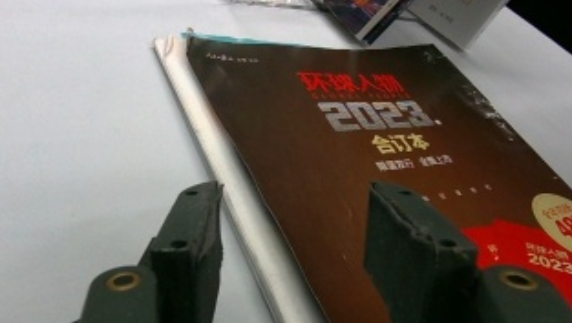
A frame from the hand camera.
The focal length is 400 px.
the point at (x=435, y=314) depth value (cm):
7.3
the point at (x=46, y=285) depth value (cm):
11.2
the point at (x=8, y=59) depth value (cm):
17.0
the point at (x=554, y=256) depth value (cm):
20.4
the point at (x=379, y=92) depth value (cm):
26.1
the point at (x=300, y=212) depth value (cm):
16.4
